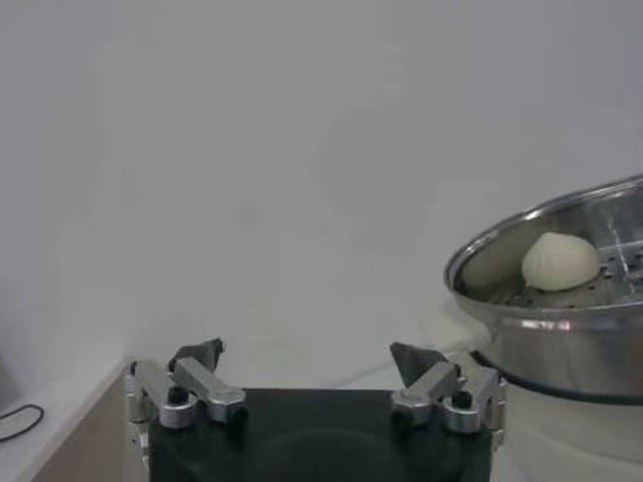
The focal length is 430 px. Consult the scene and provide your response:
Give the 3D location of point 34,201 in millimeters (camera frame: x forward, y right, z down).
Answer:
(692, -486, -68)

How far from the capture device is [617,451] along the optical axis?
12.95 inches

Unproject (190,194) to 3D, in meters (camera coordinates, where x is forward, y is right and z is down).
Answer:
(0.701, -0.218, -0.077)

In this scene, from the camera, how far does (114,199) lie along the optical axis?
0.70m

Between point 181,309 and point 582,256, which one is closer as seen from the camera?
point 582,256

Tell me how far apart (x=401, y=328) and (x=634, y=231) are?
370 mm

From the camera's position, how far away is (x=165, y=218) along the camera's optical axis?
706 millimetres

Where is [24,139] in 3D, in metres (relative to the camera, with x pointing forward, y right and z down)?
(0.675, -0.493, -0.168)

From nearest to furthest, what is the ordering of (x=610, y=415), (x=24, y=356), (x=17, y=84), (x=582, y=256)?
(x=610, y=415) < (x=582, y=256) < (x=17, y=84) < (x=24, y=356)

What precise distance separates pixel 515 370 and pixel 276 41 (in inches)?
22.19

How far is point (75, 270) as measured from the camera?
2.344 feet

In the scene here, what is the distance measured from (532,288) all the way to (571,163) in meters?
0.32

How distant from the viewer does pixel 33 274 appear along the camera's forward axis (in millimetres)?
712

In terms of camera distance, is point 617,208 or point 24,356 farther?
point 24,356

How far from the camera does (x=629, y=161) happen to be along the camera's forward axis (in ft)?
2.35

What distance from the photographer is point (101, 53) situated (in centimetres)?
65.8

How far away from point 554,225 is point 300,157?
37.3 centimetres

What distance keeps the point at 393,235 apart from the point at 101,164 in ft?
1.63

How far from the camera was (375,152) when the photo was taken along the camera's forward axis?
2.299ft

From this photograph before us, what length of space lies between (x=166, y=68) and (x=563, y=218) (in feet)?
1.96

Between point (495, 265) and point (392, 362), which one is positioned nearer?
point (495, 265)

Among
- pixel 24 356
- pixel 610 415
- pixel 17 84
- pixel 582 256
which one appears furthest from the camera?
pixel 24 356

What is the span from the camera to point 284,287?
28.90 inches
